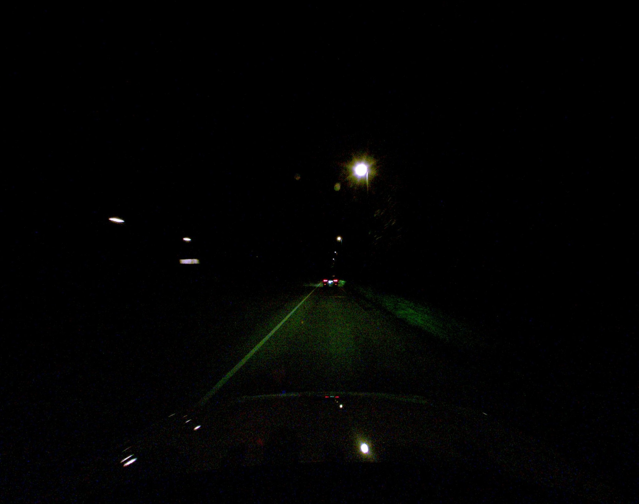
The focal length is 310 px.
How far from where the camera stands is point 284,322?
10320 mm

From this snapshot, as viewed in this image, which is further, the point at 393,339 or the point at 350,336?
the point at 350,336

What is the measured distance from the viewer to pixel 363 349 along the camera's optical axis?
6.30 meters

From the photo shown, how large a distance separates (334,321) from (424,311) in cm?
336

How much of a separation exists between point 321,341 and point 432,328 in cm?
254

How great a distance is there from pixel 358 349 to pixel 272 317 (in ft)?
19.0

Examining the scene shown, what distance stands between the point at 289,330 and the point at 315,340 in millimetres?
1602

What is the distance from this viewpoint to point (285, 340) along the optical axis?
727cm

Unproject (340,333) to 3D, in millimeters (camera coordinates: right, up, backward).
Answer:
(549, -2146, -8101)

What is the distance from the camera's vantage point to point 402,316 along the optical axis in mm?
9467

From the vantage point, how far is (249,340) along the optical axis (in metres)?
7.39

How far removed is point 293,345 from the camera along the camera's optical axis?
681 centimetres

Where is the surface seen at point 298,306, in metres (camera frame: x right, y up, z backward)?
(-1.10, -2.75, -15.77)

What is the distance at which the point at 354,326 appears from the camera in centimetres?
939

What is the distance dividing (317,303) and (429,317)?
33.5 ft

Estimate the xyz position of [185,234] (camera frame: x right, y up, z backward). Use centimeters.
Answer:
(-2221, 292, -5161)

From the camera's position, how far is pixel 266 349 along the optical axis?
6432 mm

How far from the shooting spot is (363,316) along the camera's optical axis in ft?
36.7

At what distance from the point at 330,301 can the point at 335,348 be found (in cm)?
1175
